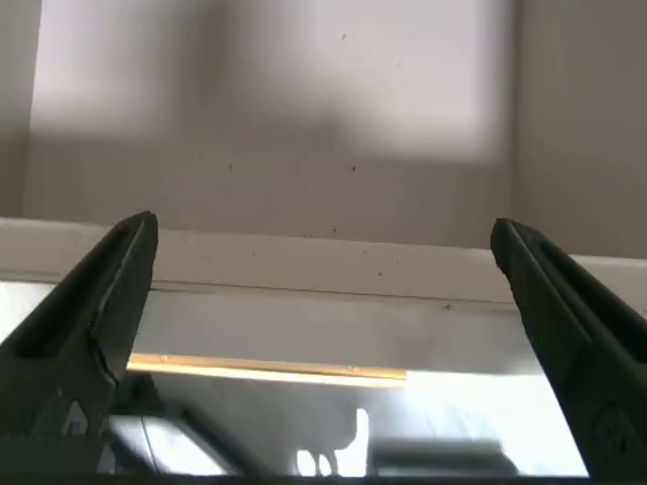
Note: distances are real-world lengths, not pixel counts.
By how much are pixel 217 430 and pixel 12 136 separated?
8.71 inches

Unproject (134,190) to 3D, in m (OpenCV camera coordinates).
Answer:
(-0.122, -0.033, 0.278)

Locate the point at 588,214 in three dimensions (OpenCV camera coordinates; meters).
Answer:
(0.126, -0.013, 0.218)

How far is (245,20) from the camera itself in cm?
28.9

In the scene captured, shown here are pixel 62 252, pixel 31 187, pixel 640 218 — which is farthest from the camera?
pixel 31 187

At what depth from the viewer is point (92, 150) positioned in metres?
0.276

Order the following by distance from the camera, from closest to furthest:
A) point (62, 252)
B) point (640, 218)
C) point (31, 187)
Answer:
point (62, 252) → point (640, 218) → point (31, 187)

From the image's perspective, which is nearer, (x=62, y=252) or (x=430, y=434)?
(x=62, y=252)

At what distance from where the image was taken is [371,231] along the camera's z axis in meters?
0.288

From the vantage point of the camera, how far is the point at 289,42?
291 millimetres

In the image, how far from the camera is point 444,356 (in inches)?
5.46

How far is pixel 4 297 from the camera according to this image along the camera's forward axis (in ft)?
0.421

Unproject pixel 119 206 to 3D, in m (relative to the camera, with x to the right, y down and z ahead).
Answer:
(-0.131, -0.023, 0.277)

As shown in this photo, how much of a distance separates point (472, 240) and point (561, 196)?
0.201 ft

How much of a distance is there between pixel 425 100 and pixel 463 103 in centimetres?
2.5

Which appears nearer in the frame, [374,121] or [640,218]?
[640,218]

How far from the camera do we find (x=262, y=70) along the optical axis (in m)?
0.289

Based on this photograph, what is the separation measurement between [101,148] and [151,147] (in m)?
0.032

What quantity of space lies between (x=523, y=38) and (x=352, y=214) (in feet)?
0.523

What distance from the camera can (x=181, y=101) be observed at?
0.930 feet

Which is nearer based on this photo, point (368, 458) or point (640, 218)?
point (640, 218)

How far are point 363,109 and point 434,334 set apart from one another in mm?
194

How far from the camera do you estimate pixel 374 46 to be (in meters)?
0.295
